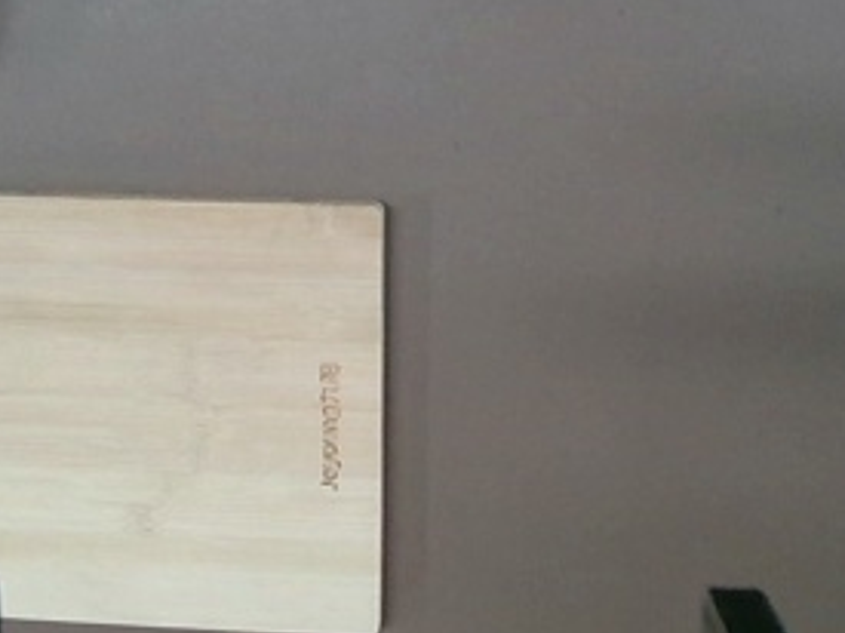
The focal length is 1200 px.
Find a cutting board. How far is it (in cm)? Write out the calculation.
Position in the image: (142, 382)
Opposite edges: (66, 620), (74, 199)
Span in the image = √((74 − 66)² + (620 − 199)²) = 421 px
Real span ≈ 23.7 cm
Distance from the camera = focal length × real span ÷ span in the image = 1200 × 23.7 ÷ 421 = 67.6 cm
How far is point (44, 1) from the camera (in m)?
0.609
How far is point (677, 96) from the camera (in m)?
0.600
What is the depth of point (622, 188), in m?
0.609
